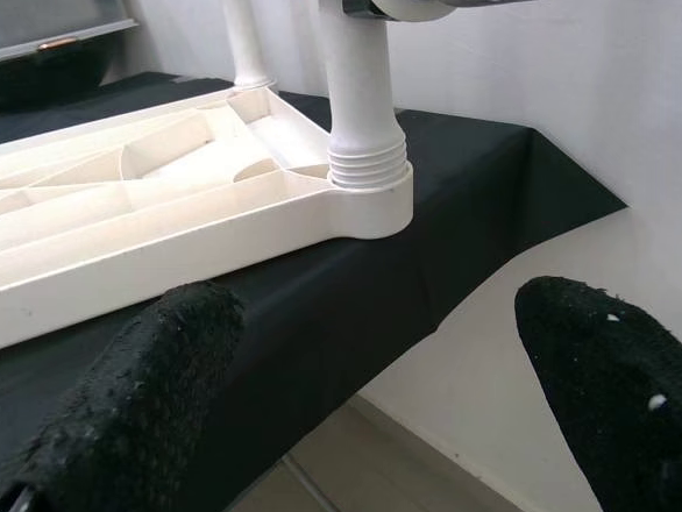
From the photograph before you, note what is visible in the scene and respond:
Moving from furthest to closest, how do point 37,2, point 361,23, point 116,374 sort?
point 37,2
point 361,23
point 116,374

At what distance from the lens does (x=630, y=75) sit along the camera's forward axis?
374 mm

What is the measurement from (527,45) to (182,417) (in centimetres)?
45.3

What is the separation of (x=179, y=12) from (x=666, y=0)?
0.826 metres

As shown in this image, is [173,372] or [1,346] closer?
[173,372]

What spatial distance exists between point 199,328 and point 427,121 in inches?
18.65

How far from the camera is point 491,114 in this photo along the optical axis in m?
0.490

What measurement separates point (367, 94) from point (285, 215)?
9.2 centimetres

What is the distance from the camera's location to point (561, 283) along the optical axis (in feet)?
0.294

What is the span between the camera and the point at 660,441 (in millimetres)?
61

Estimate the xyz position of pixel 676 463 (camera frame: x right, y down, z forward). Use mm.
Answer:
(41, 26, 59)

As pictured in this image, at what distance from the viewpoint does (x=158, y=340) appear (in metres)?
0.072

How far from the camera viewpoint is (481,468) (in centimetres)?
84.7

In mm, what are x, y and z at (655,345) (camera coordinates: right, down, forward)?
(45, 13, 69)

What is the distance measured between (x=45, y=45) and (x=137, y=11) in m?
0.208

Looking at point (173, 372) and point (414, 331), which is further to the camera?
point (414, 331)

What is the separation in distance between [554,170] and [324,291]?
0.887ft

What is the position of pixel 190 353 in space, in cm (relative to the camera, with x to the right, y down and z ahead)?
(-2.5, 1.6, 7.8)

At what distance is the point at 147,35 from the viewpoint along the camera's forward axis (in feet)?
3.457

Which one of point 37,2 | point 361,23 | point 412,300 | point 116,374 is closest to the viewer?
point 116,374

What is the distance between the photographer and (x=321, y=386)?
325 mm

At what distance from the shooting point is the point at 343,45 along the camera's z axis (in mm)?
273

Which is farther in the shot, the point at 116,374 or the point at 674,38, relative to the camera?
the point at 674,38
